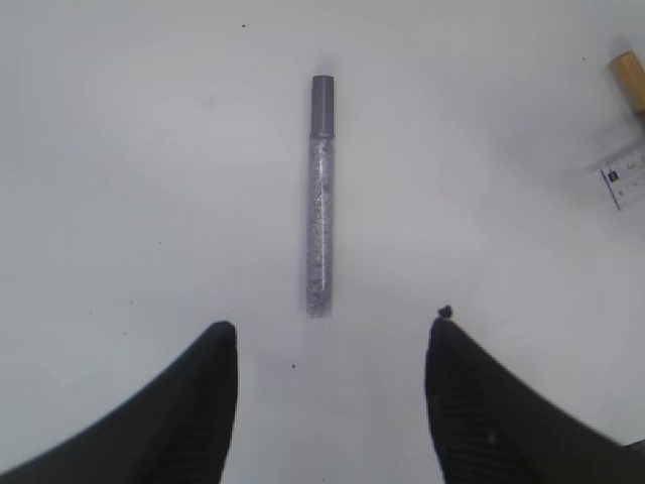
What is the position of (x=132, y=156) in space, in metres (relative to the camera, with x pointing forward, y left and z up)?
(0.263, 0.100, 0.036)

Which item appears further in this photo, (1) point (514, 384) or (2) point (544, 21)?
(2) point (544, 21)

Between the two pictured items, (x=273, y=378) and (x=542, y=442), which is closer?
(x=542, y=442)

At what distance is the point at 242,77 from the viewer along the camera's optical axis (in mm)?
265

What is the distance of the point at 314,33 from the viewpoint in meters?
0.267

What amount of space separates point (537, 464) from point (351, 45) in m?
0.242

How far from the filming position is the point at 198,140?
0.265 meters

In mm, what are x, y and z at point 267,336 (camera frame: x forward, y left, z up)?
(277, 31, -62)

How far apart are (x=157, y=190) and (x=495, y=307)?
0.200 m

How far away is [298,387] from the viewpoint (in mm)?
280

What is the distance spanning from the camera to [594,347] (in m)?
0.296

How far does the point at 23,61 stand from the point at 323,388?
0.767ft

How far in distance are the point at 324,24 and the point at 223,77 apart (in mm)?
61

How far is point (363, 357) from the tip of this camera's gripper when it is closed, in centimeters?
16.9

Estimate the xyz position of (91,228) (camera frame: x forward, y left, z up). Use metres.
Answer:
(0.263, 0.122, -0.002)

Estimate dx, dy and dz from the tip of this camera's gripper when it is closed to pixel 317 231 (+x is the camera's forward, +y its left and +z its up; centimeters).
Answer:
(14.5, 0.5, 3.2)

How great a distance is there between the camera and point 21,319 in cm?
26.3

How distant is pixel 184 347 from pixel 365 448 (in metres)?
0.118

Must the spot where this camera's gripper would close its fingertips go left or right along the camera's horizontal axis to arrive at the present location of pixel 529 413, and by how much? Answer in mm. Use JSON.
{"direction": "right", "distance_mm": 30}

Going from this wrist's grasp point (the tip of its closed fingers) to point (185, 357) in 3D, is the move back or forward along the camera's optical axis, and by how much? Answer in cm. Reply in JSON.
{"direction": "back", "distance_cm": 2.2}

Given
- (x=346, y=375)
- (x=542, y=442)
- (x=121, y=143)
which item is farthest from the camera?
(x=346, y=375)

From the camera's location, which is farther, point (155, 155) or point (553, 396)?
point (553, 396)

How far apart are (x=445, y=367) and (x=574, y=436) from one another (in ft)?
0.104

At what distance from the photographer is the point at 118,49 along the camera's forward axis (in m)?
0.258

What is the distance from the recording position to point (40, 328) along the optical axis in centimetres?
26.4

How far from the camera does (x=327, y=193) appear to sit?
0.265m

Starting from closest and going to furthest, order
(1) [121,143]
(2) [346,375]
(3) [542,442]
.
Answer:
(3) [542,442]
(1) [121,143]
(2) [346,375]
